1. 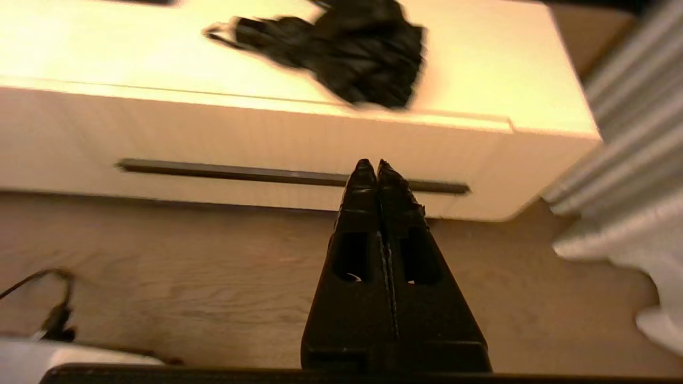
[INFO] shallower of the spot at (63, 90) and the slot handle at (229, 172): The spot at (63, 90).
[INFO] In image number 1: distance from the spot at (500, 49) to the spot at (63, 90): 698 millimeters.
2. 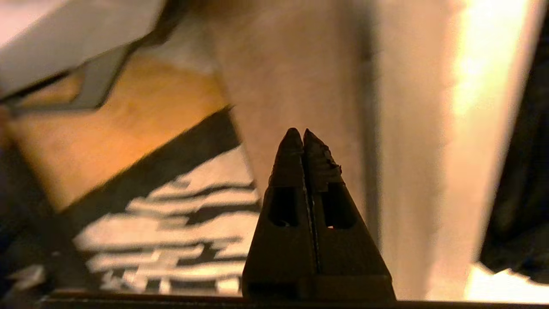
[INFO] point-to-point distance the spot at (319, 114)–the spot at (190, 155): 313 millimeters.
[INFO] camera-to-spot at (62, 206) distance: 782 millimeters.
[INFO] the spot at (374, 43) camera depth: 494 millimeters.
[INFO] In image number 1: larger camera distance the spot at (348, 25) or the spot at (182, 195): The spot at (182, 195).
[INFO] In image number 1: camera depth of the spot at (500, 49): 596 millimeters.
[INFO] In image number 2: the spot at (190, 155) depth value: 648 millimeters.
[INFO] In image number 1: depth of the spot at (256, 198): 750 millimeters.
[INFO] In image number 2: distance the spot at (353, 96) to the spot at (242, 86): 220 millimeters.
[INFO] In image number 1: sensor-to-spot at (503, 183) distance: 629 millimeters.
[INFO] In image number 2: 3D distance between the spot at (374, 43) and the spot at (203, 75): 328 millimeters.
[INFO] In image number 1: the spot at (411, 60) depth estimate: 441 millimeters.
